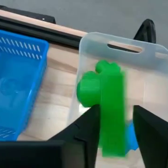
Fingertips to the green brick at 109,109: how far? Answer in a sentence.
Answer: The green brick at 109,109 is located 6 mm from the end effector's fingertips.
